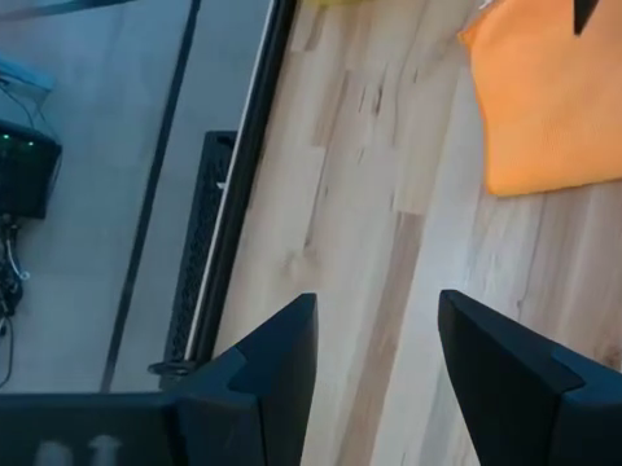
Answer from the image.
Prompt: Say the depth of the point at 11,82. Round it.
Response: Roughly 2.7 m from the viewpoint.

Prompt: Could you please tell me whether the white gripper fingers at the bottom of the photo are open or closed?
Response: They're open, but black, not white.

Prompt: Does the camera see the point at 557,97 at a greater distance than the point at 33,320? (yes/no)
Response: No

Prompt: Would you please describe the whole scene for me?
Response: A dark two-fingered gripper reaches over a light wood-grain surface with an orange cloth lying at the upper right. A bit of something yellow shows at the top edge. Beyond the surface's dark edge on the left is a grey area with a black boxy device and some cables.

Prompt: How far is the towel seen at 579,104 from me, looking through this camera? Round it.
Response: It's about 0.3 m away.

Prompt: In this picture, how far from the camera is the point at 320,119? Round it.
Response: I'd say 0.5 m.

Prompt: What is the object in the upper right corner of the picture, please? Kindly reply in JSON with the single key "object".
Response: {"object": "cloth"}

